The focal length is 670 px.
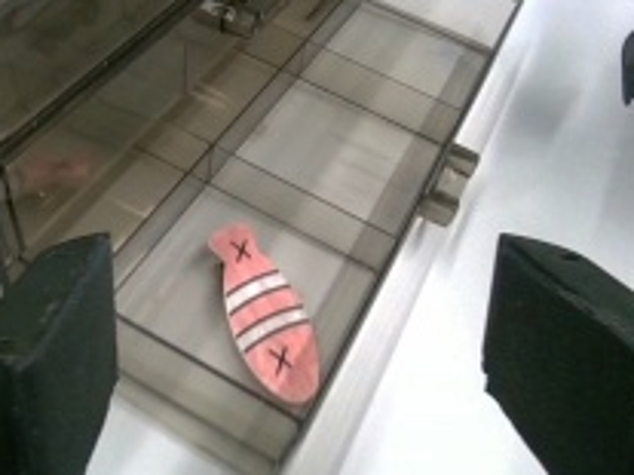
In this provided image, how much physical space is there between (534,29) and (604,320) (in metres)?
0.28

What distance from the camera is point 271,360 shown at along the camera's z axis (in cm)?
18.1

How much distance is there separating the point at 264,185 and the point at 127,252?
5.4 cm

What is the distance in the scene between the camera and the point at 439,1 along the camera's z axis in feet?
0.98

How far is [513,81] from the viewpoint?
0.974ft

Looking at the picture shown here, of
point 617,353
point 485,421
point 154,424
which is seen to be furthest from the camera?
point 485,421

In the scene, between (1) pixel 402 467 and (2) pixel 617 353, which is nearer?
(2) pixel 617 353

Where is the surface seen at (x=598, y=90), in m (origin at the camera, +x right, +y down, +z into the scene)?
(0.122, -0.064, 0.304)

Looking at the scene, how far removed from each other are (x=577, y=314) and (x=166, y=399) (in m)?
0.12

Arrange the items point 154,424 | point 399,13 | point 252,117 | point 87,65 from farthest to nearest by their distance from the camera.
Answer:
1. point 399,13
2. point 252,117
3. point 154,424
4. point 87,65

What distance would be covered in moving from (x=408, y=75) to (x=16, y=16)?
19.6 centimetres

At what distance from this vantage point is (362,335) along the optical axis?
0.20 meters

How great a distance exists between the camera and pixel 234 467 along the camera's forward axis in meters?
0.17

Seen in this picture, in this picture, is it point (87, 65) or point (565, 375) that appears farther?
point (87, 65)

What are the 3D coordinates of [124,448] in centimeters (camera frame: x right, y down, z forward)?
(-4.9, 5.3, 16.3)

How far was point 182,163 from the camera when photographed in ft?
0.73

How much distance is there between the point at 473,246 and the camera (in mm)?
232

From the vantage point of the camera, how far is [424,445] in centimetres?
18.2

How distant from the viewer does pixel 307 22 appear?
0.28 m

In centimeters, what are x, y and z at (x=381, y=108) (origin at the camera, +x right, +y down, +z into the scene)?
(2.4, -5.0, 26.5)

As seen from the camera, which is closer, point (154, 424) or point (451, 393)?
point (154, 424)

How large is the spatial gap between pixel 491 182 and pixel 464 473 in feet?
0.37

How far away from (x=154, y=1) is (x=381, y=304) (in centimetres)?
11.0
